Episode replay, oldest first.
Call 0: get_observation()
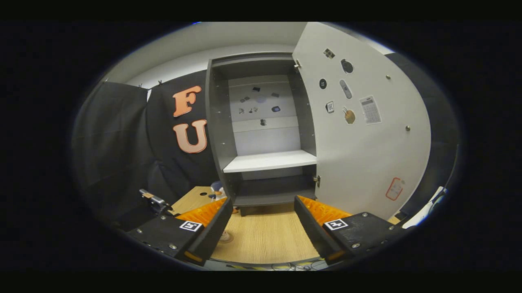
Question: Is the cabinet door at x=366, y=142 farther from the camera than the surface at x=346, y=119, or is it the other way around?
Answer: the surface at x=346, y=119

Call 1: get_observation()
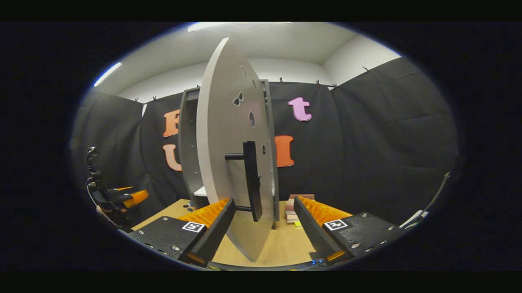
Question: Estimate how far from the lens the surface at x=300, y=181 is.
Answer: 85 centimetres

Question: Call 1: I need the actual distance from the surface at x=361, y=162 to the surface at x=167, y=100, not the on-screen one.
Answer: 160 centimetres

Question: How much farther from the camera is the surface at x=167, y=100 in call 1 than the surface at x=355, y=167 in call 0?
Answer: 55 centimetres

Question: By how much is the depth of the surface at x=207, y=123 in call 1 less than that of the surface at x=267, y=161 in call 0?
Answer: 48 centimetres

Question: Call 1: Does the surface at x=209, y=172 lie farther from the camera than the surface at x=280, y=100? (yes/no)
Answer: no

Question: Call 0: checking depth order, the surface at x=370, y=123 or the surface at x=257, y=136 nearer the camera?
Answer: the surface at x=370, y=123

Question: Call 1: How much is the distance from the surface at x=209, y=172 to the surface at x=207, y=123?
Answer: 6 centimetres

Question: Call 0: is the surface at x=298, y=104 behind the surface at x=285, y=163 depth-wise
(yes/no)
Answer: yes

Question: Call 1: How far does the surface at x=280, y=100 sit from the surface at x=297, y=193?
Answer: 76 centimetres

